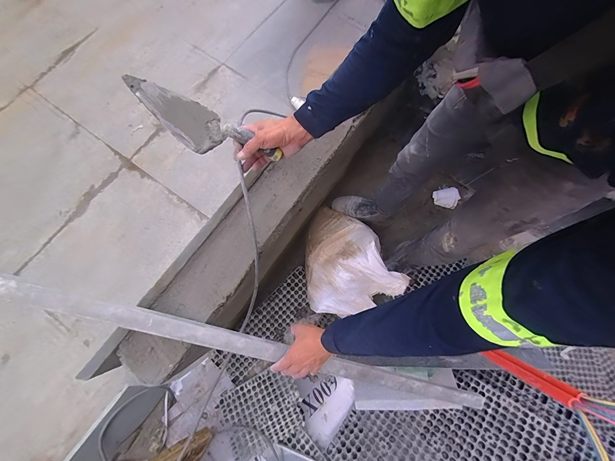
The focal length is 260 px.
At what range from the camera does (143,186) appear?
109.5 centimetres

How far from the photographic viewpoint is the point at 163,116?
0.51 m

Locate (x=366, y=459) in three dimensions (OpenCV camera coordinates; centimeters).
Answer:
(19.1, 74.3, 85.2)

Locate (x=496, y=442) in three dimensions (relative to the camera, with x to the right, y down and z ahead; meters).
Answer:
(0.584, 0.654, 0.811)

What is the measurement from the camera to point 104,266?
3.318 feet

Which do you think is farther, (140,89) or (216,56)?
(216,56)

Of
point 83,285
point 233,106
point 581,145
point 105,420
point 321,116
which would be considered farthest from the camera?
point 233,106

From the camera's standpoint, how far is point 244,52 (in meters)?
1.29

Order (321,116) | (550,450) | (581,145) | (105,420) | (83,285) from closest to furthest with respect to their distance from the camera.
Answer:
(581,145) → (321,116) → (550,450) → (105,420) → (83,285)

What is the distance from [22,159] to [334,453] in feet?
5.56

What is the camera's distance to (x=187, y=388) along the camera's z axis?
1.06m

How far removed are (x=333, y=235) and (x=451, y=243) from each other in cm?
47.4

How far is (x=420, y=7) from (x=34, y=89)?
1729 millimetres

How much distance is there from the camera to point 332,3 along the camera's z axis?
1.38 meters

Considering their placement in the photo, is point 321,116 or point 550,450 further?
point 550,450

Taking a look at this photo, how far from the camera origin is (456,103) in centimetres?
59.7

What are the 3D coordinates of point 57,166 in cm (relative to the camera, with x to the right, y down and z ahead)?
(-107.7, -27.5, 113.4)

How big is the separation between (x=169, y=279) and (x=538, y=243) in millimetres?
647

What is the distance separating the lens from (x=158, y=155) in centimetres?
112.9

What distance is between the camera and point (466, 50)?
27.4cm

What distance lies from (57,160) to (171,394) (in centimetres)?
110.4

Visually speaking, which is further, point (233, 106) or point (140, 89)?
point (233, 106)

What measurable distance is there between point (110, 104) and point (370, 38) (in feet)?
4.24
